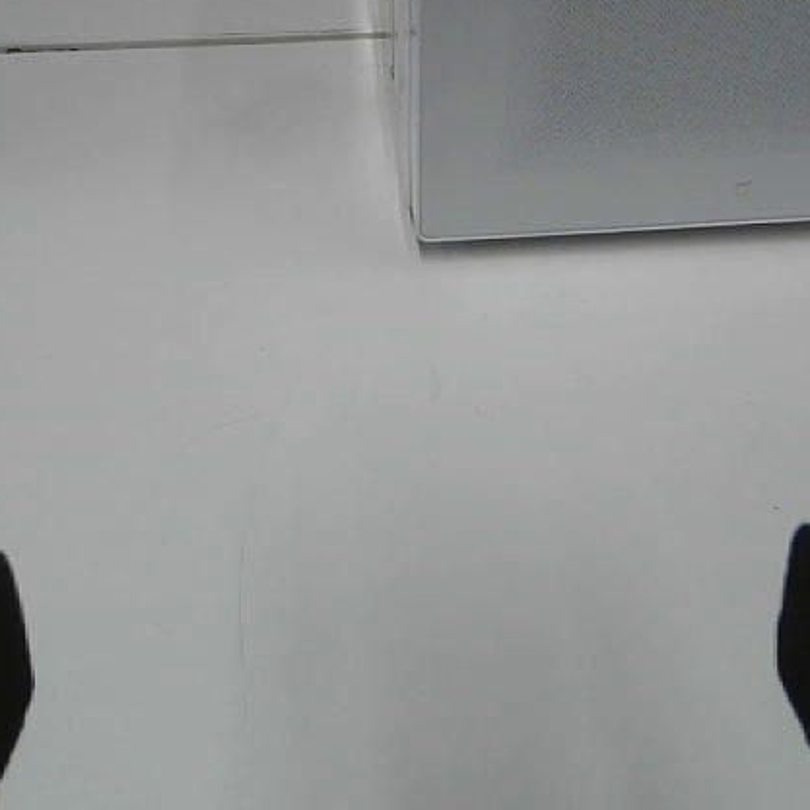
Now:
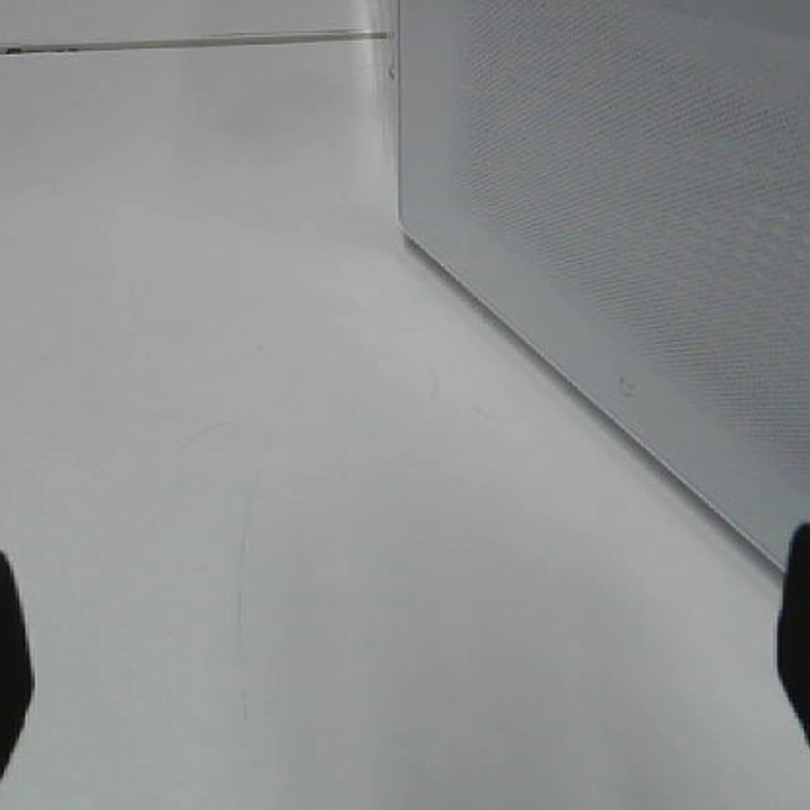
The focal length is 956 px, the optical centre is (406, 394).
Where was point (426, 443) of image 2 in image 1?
[427, 445]
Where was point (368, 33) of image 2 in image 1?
[368, 33]
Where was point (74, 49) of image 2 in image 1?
[74, 49]
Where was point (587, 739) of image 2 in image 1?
[590, 742]
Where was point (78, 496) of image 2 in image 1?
[78, 497]
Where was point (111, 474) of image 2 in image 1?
[111, 476]
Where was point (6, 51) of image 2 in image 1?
[6, 50]
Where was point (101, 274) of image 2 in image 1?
[101, 275]
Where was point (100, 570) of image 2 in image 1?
[100, 572]
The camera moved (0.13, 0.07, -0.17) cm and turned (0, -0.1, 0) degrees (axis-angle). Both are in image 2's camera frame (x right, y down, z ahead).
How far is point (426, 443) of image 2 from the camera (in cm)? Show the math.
In image 1: (427, 445)
Lens distortion: small
With the camera's turn undone = (427, 445) rotated by (0, 0.1, 0) degrees = (429, 445)
Parallax in x = 429 - 426 = 3 px, too small to triangulate
Depth ≈ 45.1 cm
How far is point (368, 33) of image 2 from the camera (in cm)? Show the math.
In image 1: (368, 33)
Lens distortion: small
With the camera's turn undone = (368, 33) rotated by (0, 0.1, 0) degrees = (370, 33)
Parallax in x = 370 - 368 = 2 px, too small to triangulate
Depth ≈ 69.4 cm
